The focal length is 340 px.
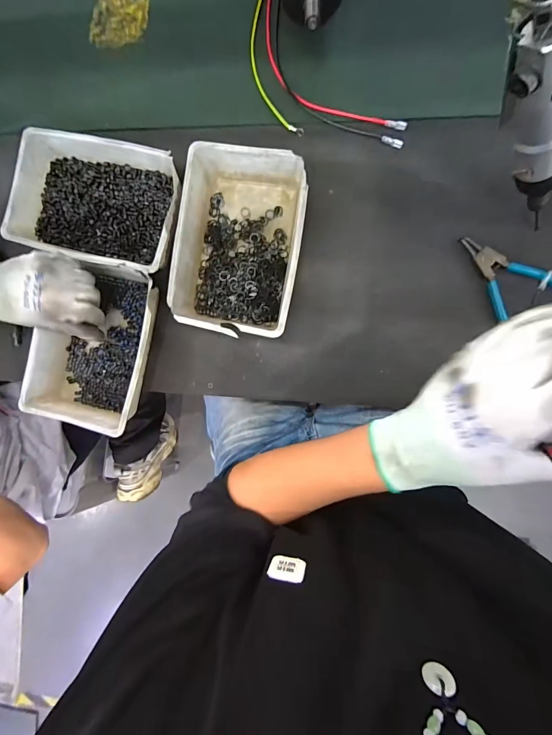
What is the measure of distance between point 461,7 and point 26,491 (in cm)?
89.8

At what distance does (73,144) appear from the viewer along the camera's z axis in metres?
0.428

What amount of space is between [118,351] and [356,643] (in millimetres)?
408

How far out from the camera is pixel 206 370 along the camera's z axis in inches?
17.56

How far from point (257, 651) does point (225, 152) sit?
452mm

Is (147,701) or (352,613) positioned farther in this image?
(352,613)

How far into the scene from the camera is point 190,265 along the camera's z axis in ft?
1.380

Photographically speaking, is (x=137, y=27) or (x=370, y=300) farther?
(x=137, y=27)

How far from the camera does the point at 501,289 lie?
385 millimetres

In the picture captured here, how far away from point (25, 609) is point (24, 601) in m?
0.029

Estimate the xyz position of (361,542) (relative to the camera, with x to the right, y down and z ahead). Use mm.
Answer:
(76, 156, 300)

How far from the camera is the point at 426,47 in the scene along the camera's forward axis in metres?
0.388

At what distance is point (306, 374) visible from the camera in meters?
0.428

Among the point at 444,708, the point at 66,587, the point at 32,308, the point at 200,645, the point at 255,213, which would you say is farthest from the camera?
the point at 66,587

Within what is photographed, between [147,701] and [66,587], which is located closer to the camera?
[147,701]

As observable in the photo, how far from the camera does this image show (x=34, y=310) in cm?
36.0

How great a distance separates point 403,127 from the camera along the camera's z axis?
40.1 cm

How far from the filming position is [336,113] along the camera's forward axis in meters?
0.417

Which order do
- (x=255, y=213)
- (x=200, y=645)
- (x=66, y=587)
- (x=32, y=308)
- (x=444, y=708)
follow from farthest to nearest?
(x=66, y=587) → (x=255, y=213) → (x=32, y=308) → (x=200, y=645) → (x=444, y=708)

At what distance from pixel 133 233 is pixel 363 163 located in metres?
0.305

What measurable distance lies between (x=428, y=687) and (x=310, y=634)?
0.067 m

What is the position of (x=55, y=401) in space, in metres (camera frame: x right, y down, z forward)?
(-0.304, 0.046, 0.464)

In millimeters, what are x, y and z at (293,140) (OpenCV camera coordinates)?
(22, -286, 423)
